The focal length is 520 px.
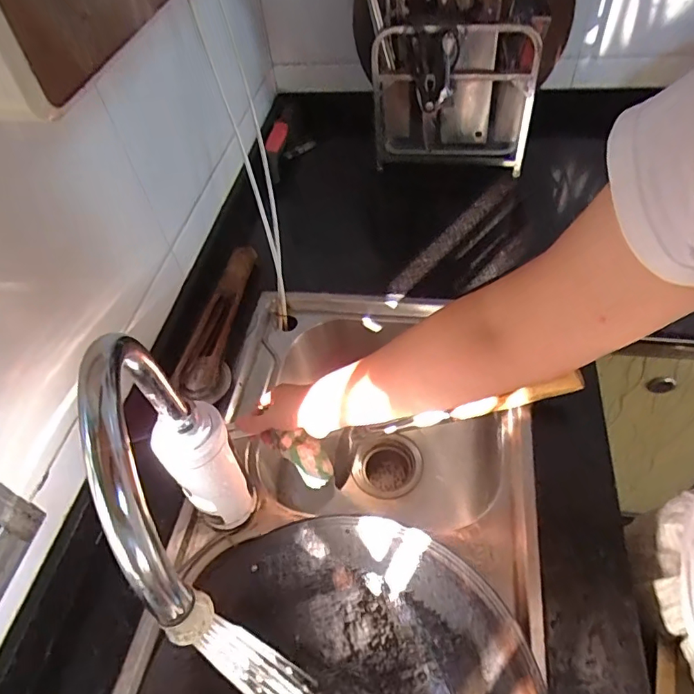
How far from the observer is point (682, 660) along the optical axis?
1.641ft

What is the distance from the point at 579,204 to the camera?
1.159 m

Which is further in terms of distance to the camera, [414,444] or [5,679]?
[414,444]

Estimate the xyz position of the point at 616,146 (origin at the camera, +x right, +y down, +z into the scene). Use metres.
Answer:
(0.149, -0.111, 0.287)

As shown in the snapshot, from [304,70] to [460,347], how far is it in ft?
2.611

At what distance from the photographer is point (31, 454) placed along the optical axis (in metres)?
0.523

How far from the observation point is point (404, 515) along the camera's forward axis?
75.2 centimetres

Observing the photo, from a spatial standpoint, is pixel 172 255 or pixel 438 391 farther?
pixel 172 255

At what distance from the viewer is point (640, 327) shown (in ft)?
1.143

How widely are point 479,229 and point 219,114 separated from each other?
1.500 feet

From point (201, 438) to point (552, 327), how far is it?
0.310 metres

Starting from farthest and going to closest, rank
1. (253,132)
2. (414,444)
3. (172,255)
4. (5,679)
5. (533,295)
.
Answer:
1. (253,132)
2. (414,444)
3. (172,255)
4. (5,679)
5. (533,295)

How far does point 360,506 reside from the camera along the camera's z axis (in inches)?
29.76

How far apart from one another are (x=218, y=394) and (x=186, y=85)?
41.1cm

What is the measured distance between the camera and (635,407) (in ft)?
2.875

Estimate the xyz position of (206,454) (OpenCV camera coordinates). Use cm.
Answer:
(-12.7, 9.6, 46.7)

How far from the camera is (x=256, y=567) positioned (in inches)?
22.46

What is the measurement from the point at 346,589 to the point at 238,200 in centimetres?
62.0

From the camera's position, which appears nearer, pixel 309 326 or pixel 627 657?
pixel 627 657

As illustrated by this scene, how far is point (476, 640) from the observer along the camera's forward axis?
1.629ft

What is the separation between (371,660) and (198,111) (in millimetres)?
773

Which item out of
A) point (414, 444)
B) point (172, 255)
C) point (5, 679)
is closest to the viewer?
point (5, 679)

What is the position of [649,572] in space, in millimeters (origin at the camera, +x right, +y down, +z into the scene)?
(317, 235, 543)
